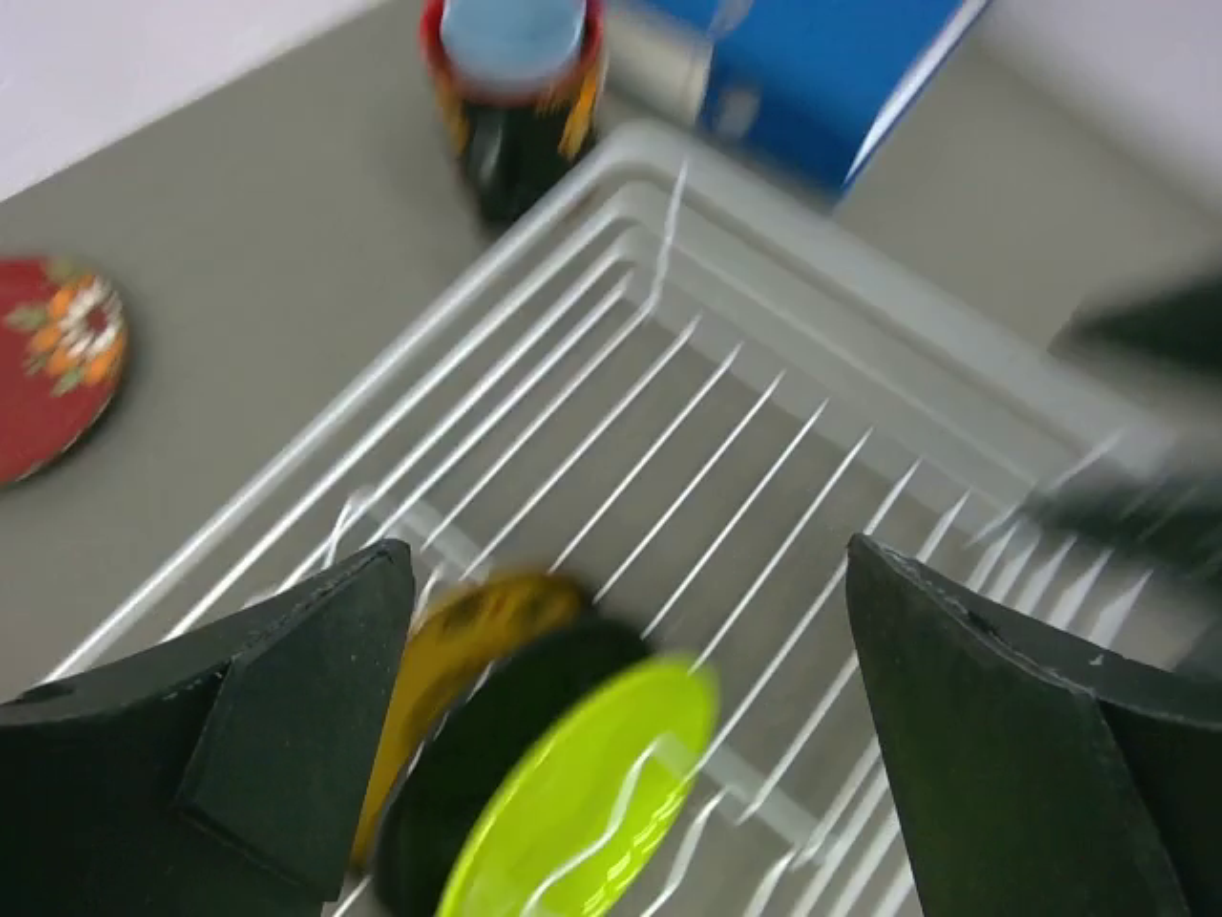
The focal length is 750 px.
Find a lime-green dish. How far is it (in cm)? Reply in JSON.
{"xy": [558, 803], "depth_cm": 27.7}
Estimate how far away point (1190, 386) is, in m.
0.219
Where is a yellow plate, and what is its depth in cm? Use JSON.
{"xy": [478, 625], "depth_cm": 30.1}
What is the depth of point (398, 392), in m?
0.450
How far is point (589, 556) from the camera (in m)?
0.414
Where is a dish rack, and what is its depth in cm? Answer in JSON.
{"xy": [680, 386], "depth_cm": 45.6}
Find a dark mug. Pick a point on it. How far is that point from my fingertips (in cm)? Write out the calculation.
Where the fingertips would meet: at (625, 556), depth ≈ 14.9 cm
Dark mug: at (516, 142), depth ≈ 42.4 cm
Ahead = object depth − fingertip depth = 42.4 − 14.9 = 27.5 cm
Right of the fingertips ≈ -6.0 cm
Down from the fingertips ≈ -20.0 cm
Total distance = √(ahead² + right² + down²) = √(27.5² + (-6.0)² + (-20.0)²) = 34.5 cm
